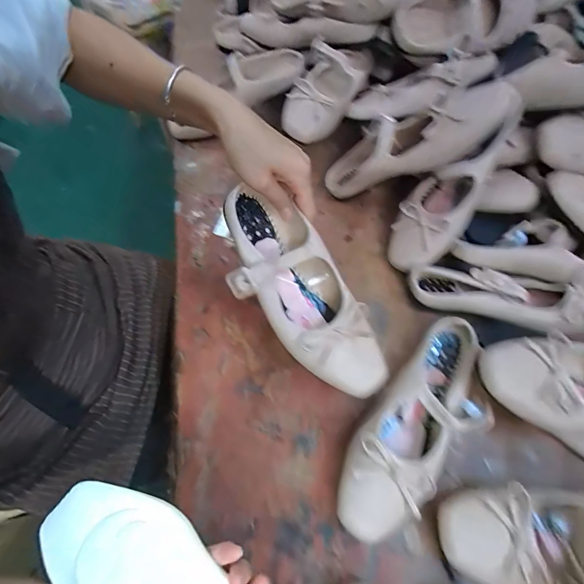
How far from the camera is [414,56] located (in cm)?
50.5

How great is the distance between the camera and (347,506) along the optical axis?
0.30m

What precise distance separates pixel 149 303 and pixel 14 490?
0.26 meters

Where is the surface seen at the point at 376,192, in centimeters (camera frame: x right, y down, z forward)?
(12.7, -15.1, 50.5)

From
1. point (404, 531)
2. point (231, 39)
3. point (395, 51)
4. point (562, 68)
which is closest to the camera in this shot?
point (404, 531)

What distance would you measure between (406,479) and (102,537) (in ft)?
0.80

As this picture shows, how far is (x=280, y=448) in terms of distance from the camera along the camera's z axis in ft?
1.16

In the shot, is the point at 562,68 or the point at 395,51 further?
the point at 395,51

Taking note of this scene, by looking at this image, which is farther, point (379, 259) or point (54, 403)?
point (379, 259)

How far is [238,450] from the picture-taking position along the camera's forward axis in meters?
0.35

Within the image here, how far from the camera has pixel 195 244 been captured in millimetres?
475

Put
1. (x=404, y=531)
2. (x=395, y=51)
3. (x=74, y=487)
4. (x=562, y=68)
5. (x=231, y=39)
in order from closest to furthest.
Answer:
(x=74, y=487) → (x=404, y=531) → (x=562, y=68) → (x=395, y=51) → (x=231, y=39)

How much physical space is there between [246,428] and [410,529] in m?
0.18

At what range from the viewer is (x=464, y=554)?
0.951 feet

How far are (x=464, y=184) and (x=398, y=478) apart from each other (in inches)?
14.18

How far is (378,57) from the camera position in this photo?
1.791 feet

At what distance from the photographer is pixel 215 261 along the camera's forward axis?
1.517ft

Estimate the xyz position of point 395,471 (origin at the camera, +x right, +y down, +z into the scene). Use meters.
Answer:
(0.093, 0.161, 0.300)

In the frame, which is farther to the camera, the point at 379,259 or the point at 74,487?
the point at 379,259

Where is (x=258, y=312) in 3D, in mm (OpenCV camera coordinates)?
(-43, 26, 428)

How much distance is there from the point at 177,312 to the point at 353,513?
0.30 m

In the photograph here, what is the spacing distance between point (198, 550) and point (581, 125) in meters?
0.56

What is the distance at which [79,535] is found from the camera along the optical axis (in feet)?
0.80
